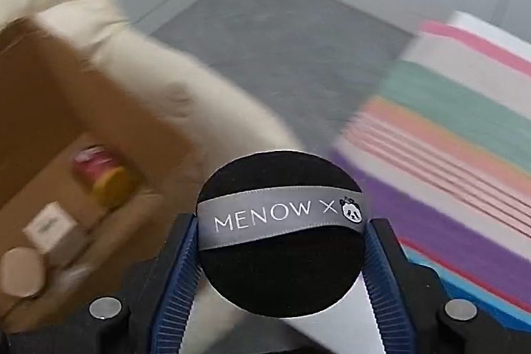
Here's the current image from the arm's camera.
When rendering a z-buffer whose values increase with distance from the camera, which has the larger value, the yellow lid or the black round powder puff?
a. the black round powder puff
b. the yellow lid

b

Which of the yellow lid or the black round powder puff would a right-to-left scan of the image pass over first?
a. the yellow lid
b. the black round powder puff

b

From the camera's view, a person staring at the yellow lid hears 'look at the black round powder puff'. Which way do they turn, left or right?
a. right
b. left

a

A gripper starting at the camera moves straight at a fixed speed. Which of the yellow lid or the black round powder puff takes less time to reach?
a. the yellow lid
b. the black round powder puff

b

